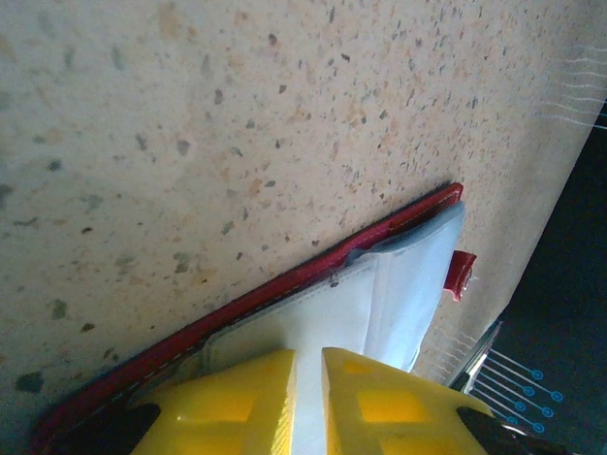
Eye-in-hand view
| depth to pixel (582, 159) | 61.5 centimetres |
| the speckled table @ (235, 112) depth (from camera) | 6.2 centimetres |
| the open card holder @ (273, 295) distance from viewpoint | 8.8 centimetres |
